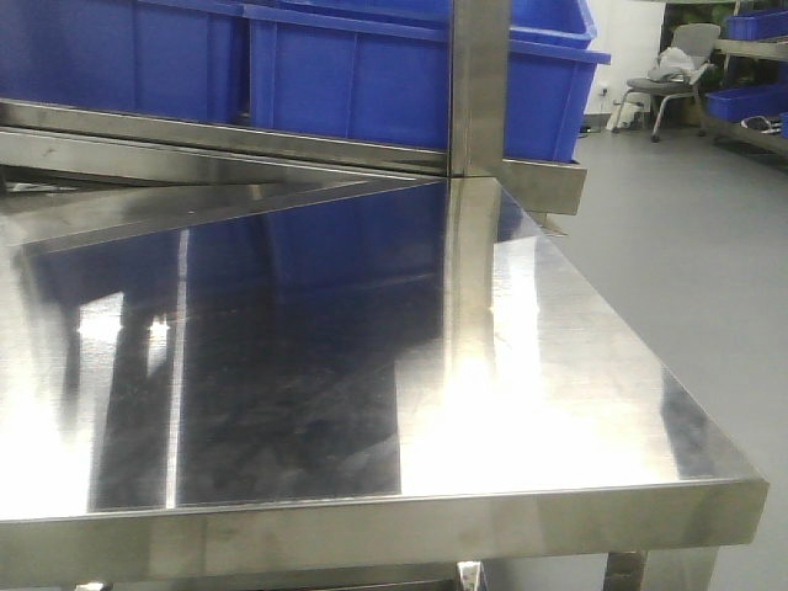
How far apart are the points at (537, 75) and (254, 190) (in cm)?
40.7
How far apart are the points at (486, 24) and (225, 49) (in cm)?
37.7
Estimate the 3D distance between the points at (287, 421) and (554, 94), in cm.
67.6
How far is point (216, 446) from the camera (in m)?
0.294
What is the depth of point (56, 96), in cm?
87.0
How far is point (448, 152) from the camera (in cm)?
78.9
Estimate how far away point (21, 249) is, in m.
0.803
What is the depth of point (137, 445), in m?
0.294
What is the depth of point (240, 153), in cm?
78.5
